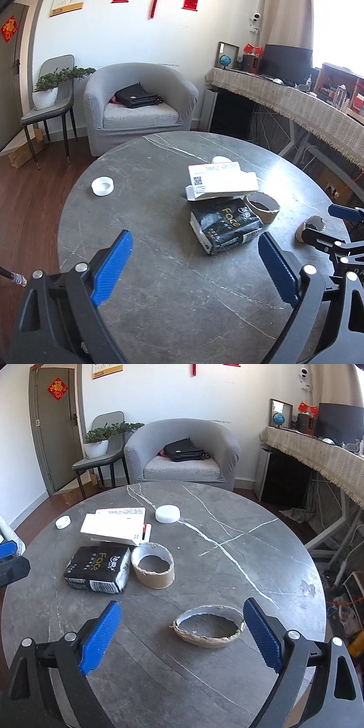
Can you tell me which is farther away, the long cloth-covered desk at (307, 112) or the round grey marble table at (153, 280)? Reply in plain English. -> As for the long cloth-covered desk at (307, 112) and the round grey marble table at (153, 280), the farther away is the long cloth-covered desk.
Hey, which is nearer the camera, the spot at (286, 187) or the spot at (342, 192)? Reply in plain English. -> In this photo, of the spot at (286, 187) and the spot at (342, 192), the one closer to the camera is the spot at (286, 187).
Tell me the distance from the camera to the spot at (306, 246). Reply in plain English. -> The camera is separated from the spot at (306, 246) by 18.3 centimetres.
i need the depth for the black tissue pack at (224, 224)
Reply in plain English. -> The black tissue pack at (224, 224) sits 18.2 centimetres from the camera.
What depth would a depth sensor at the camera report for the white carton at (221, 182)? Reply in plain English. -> The estimated depth of the white carton at (221, 182) from the camera is 19.1 centimetres.
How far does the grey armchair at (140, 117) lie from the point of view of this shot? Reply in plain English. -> The distance from the camera to the grey armchair at (140, 117) is 95.4 centimetres.
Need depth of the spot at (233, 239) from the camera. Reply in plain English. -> The spot at (233, 239) appears at a camera distance of 16.7 centimetres.
